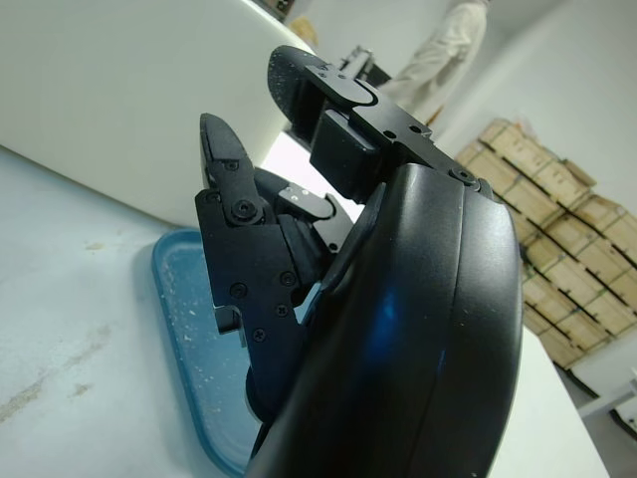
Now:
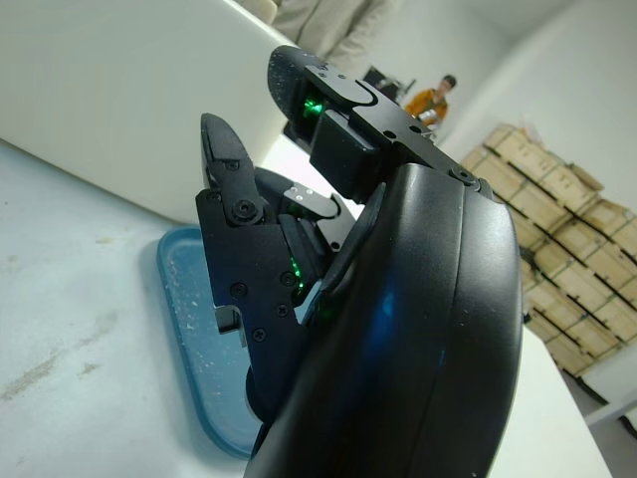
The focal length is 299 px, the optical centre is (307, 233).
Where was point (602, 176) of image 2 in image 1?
[595, 173]
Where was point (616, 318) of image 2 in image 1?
[606, 312]
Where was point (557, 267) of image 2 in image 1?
[549, 262]
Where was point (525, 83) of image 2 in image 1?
[520, 77]
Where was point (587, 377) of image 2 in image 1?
[577, 370]
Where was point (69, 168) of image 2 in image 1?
[56, 169]
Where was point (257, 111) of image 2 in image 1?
[258, 108]
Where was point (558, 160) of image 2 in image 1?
[552, 156]
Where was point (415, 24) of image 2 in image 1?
[412, 16]
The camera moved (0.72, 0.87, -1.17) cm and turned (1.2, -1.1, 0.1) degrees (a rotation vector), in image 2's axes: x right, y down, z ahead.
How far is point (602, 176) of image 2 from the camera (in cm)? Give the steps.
In image 1: (595, 173)
Lens distortion: too large to triangulate
Depth by eye ~ 278.8 cm
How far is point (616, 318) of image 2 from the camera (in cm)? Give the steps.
In image 1: (606, 312)
Lens distortion: too large to triangulate
Depth by eye ~ 266.1 cm
